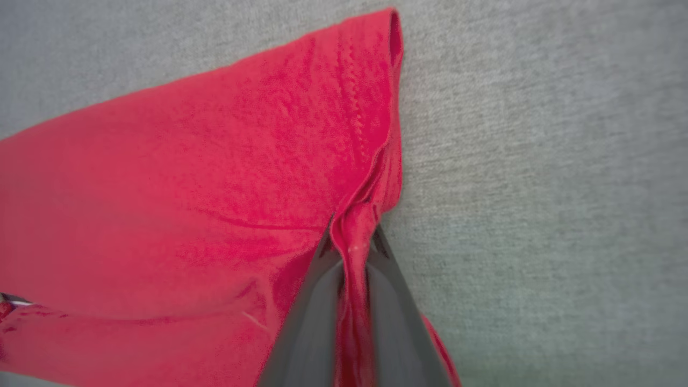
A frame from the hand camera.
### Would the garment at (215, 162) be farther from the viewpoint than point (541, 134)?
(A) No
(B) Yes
B

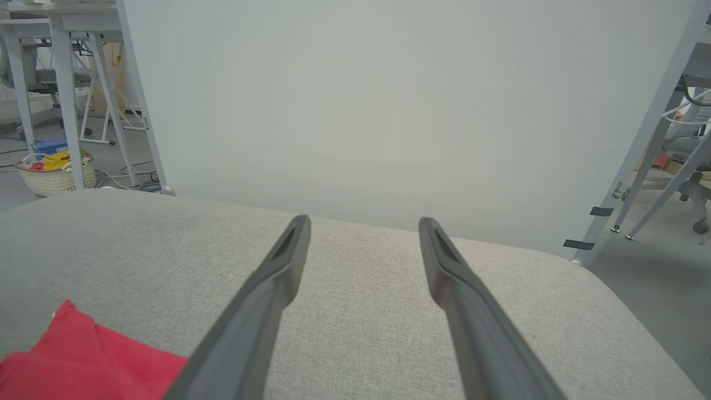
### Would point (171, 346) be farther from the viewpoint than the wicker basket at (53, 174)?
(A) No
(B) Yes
A

